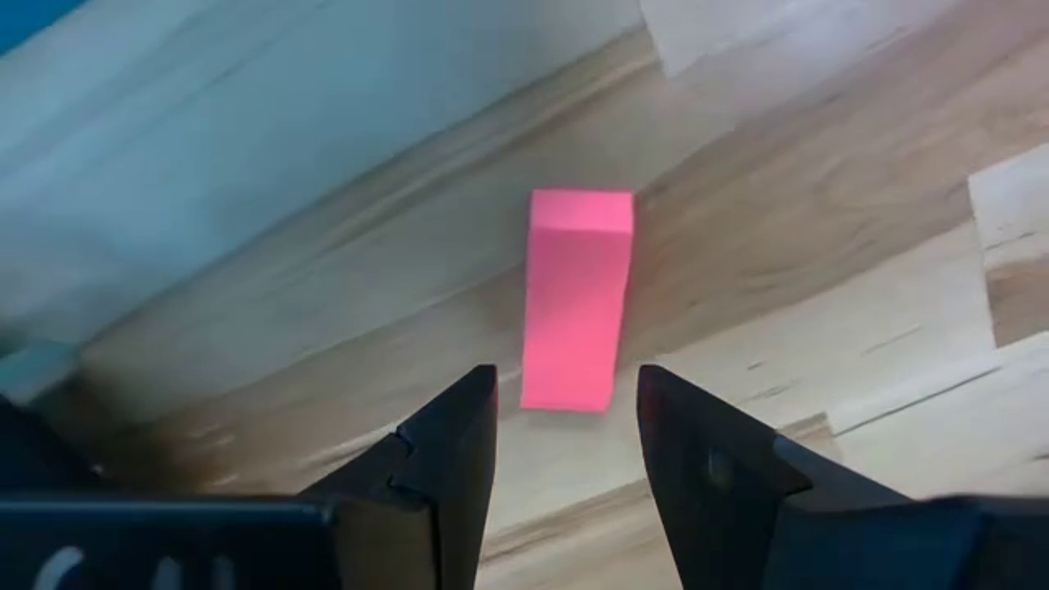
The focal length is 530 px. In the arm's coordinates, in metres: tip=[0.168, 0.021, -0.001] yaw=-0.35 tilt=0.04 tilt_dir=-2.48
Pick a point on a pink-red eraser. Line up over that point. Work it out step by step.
Pink-red eraser: at (577, 299)
Going straight down, the gripper lands at: (573, 362)
Gap right in the picture: about 0.000 m
Gap up in the picture: about 0.016 m
Picture right, in the arm's axes = (cos(yaw), sin(yaw)) = (cos(-0.35), sin(-0.35)) = (0.939, -0.343)
Picture up, in the arm's axes = (-sin(yaw), cos(yaw)) = (0.343, 0.939)
Move = gap right * picture right + gap up * picture up = 0.000 * (0.939, -0.343) + 0.016 * (0.343, 0.939) = (0.005, 0.015) m
New position = tip + move = (0.168, 0.021) + (0.005, 0.015) = (0.173, 0.036) m
Length of the move = sqrt(0.005^2 + 0.015^2) = 0.016 m
Lined up already (within 0.02 m)? 0.016 < 0.02, so yes
